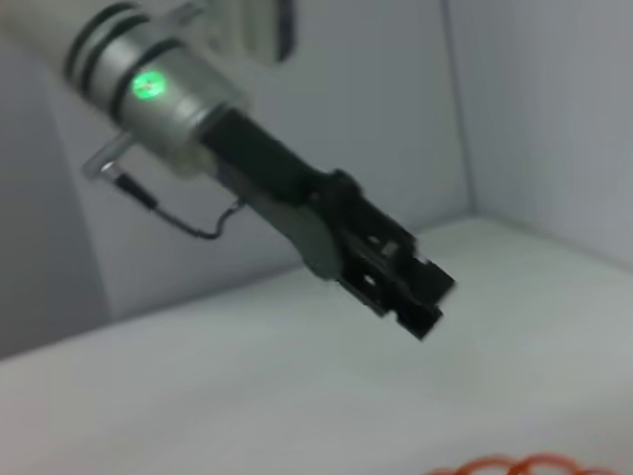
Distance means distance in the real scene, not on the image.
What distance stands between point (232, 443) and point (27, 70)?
70.2 centimetres

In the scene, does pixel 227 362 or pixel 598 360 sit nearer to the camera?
pixel 598 360

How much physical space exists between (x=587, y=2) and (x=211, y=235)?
1.388 feet

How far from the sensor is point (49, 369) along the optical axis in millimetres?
826

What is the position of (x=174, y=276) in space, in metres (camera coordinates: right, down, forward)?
(-0.145, 0.040, 0.921)

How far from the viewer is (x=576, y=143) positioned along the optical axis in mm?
778

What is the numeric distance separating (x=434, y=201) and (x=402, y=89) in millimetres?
133

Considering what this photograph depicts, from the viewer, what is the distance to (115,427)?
68.2 cm

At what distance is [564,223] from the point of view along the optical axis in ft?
2.739

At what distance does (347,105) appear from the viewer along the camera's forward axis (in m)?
0.936

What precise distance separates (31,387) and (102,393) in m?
0.086

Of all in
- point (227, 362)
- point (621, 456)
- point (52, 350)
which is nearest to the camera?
point (621, 456)

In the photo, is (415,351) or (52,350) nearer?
(415,351)

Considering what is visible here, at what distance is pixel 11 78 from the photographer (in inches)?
44.88

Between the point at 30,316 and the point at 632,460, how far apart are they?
0.913 metres

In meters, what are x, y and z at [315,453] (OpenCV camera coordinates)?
(-0.001, 0.139, 0.579)

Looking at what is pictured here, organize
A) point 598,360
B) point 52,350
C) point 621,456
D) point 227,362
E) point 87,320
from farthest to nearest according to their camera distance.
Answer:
point 87,320 → point 52,350 → point 227,362 → point 598,360 → point 621,456

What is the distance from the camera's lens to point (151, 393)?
728mm

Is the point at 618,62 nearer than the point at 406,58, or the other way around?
the point at 618,62

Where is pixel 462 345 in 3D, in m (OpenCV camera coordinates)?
(0.112, 0.083, 0.685)

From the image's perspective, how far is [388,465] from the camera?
21.54 inches

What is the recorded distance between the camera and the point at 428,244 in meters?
0.940

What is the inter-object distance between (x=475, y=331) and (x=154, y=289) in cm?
36.1
